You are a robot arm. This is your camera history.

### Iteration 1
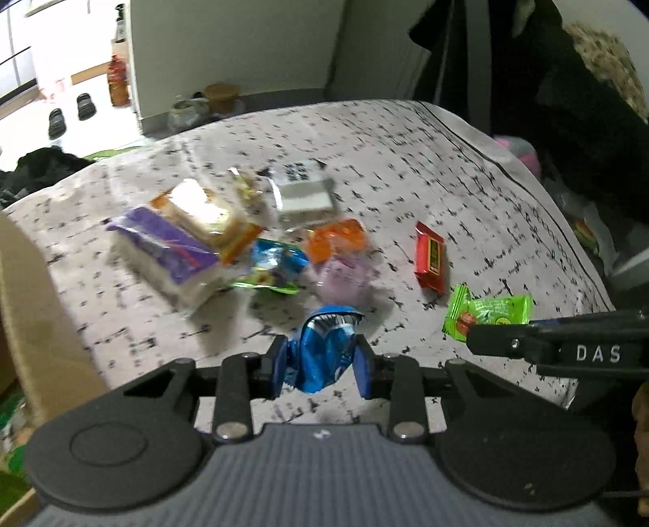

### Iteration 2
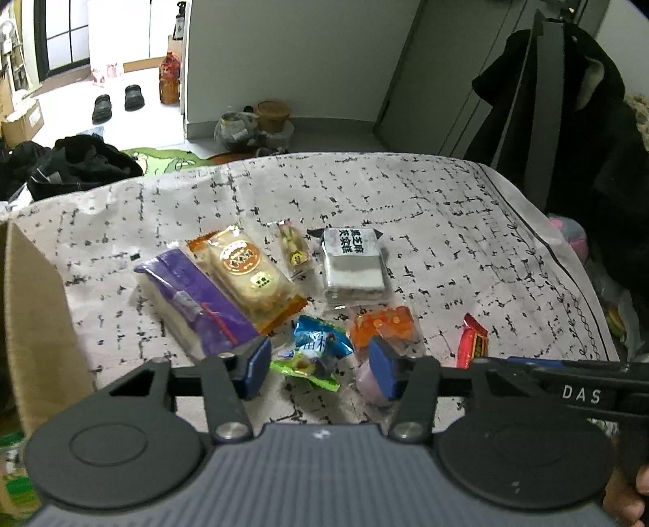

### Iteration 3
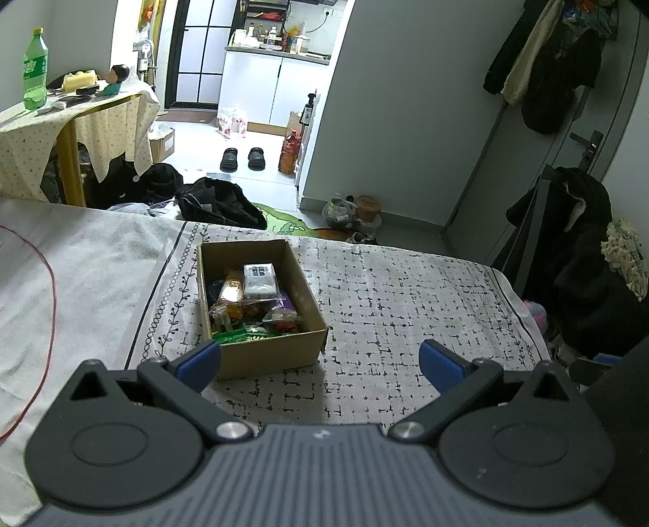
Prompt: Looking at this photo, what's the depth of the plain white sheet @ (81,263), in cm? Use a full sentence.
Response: The plain white sheet @ (81,263) is at a depth of 46.7 cm.

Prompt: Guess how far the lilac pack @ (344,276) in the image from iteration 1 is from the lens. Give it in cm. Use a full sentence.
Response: The lilac pack @ (344,276) in the image from iteration 1 appears at a camera distance of 21.8 cm.

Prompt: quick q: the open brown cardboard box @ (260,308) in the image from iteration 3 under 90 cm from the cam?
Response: yes

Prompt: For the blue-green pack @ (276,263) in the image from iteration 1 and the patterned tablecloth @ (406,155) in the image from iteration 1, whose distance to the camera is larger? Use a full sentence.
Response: As for the blue-green pack @ (276,263) in the image from iteration 1 and the patterned tablecloth @ (406,155) in the image from iteration 1, the farther away is the patterned tablecloth.

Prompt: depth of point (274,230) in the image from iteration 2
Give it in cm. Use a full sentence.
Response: The range from the camera to point (274,230) in the image from iteration 2 is 27.8 cm.

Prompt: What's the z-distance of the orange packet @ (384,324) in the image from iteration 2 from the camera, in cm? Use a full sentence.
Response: The orange packet @ (384,324) in the image from iteration 2 has a depth from the camera of 21.8 cm.

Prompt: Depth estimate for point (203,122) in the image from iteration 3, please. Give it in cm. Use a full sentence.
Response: Along the camera's viewing axis, point (203,122) in the image from iteration 3 is 241.9 cm out.

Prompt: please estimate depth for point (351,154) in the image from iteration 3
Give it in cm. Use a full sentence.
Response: Point (351,154) in the image from iteration 3 lies at roughly 145.0 cm from the camera.

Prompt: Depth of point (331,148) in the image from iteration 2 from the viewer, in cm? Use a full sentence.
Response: The camera sees point (331,148) in the image from iteration 2 at a depth of 122.3 cm.

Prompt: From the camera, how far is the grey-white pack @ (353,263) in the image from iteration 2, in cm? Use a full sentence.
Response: The picture puts the grey-white pack @ (353,263) in the image from iteration 2 at a depth of 24.6 cm.

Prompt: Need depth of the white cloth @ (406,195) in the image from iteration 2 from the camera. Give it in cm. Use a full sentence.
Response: The distance from the camera to the white cloth @ (406,195) in the image from iteration 2 is 33.0 cm.

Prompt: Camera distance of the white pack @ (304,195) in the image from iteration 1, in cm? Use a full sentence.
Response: From where the picture was taken, the white pack @ (304,195) in the image from iteration 1 is about 26.3 cm away.

